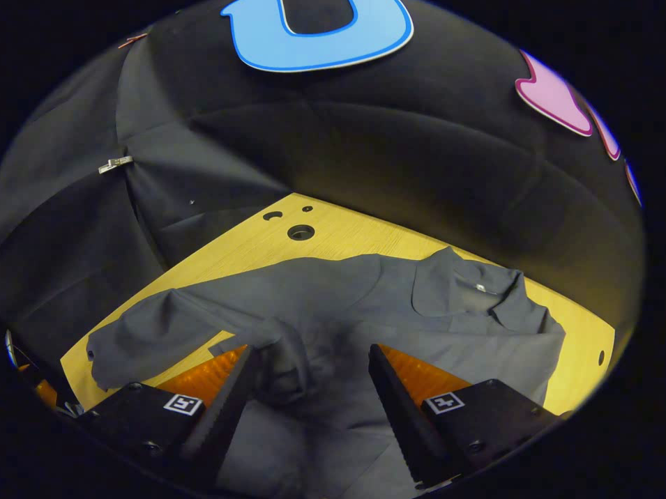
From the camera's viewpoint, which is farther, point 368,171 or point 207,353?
point 368,171

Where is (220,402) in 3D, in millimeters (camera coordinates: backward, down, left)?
(-65, 75, 46)

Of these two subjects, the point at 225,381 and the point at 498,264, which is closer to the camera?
the point at 225,381

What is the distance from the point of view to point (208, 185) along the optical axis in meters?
0.546

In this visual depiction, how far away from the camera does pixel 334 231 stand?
1.471ft

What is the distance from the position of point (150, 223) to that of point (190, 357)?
2.115 ft

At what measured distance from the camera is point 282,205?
53.9 centimetres

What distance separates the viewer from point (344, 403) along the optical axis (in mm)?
185

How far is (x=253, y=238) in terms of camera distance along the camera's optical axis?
43.7cm

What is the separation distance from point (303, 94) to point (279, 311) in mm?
368

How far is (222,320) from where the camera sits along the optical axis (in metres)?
0.272

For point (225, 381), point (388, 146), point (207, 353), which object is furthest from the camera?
point (388, 146)

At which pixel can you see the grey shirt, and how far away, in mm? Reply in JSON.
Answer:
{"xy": [391, 312], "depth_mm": 290}

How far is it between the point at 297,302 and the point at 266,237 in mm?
203

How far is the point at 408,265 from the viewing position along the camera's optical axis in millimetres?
361

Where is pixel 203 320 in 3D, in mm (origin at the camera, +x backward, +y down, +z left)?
(-273, 119, 188)

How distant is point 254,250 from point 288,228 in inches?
3.63

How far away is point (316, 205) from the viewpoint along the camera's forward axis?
52.8 centimetres
